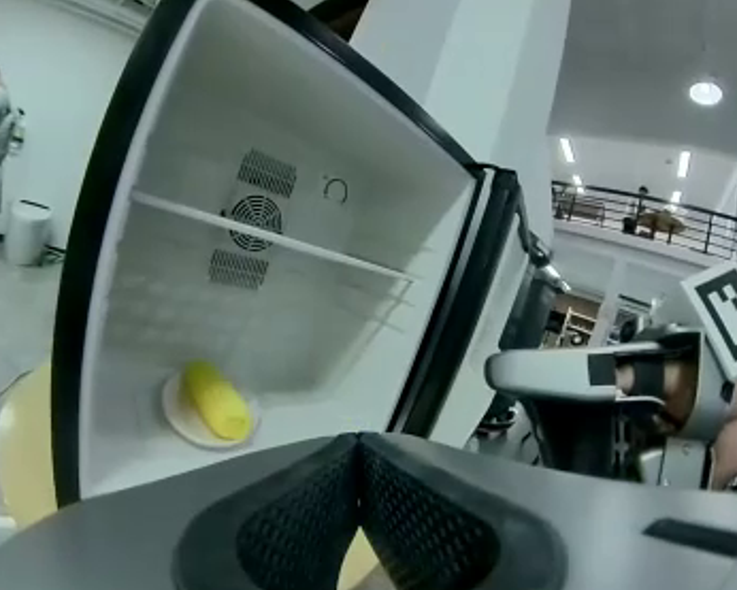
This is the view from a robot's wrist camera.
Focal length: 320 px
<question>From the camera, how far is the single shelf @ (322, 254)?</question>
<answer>13.2 inches</answer>
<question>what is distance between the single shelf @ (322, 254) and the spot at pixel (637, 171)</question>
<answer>267.9 inches</answer>
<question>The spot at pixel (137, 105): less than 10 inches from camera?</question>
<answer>yes</answer>
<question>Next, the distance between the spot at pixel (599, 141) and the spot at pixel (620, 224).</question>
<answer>68.6 inches</answer>
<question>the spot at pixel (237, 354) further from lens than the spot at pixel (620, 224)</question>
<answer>no</answer>
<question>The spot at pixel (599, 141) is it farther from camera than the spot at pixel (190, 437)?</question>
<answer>yes</answer>
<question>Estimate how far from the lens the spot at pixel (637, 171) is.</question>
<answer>180.7 inches</answer>
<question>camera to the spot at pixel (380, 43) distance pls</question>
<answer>46.3 inches</answer>
